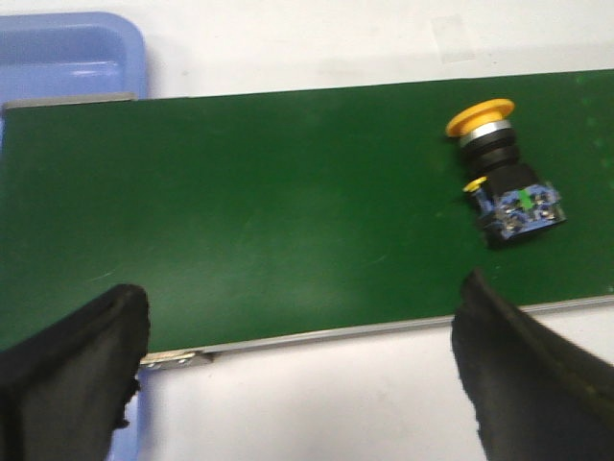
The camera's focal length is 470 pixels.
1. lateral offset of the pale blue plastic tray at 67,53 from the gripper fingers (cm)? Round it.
Left by 18cm.
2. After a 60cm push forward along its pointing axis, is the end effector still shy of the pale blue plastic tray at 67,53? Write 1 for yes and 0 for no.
0
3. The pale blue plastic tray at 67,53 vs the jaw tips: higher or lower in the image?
Higher.
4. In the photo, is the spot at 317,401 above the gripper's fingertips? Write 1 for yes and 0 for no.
0.
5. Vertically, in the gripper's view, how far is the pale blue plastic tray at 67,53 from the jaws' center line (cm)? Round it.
Up by 6cm.
